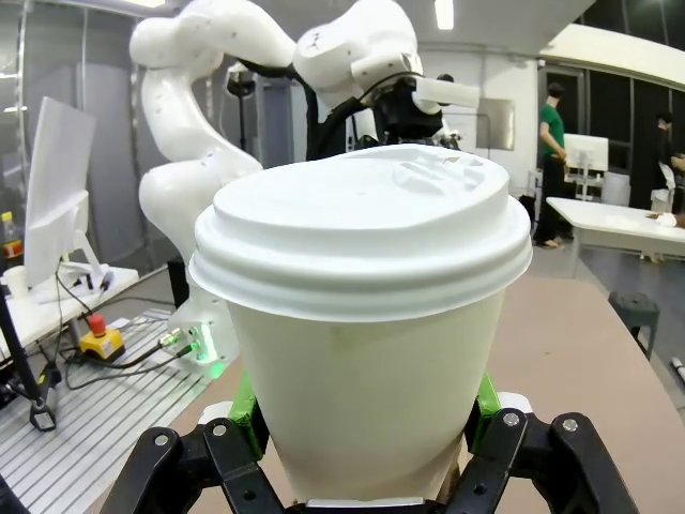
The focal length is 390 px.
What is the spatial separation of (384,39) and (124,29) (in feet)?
12.771

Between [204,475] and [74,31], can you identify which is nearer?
[204,475]

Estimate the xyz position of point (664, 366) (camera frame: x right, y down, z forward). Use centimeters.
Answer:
(197.1, 62.0, 174.5)

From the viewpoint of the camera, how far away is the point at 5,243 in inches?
31.54

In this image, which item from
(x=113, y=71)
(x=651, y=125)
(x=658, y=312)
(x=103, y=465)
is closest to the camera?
(x=103, y=465)

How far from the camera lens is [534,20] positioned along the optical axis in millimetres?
3451

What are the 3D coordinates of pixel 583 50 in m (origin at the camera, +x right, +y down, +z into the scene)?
(3.682, -3.277, 4.494)

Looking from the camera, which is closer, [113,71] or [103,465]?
[103,465]

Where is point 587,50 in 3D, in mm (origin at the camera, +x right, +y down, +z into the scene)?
(3733, -3279, 4472)

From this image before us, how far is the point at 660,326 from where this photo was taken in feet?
7.181

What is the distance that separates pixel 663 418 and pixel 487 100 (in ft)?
20.059

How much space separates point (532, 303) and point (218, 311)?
1.937 ft

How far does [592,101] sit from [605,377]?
20.629ft

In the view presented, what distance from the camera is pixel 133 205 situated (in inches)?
141.71

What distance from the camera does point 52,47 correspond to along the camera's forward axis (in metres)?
2.227

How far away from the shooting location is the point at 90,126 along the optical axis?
1.000m

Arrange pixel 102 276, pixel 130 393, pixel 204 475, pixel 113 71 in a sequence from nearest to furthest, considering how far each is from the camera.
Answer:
pixel 204 475
pixel 130 393
pixel 102 276
pixel 113 71

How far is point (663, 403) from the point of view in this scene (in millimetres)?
346

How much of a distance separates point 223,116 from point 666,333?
4.776 meters

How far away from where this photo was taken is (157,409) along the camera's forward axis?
2.012 ft

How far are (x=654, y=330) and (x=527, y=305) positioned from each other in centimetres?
168.7

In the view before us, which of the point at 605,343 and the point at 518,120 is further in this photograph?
the point at 518,120

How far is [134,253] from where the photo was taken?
3.693 metres
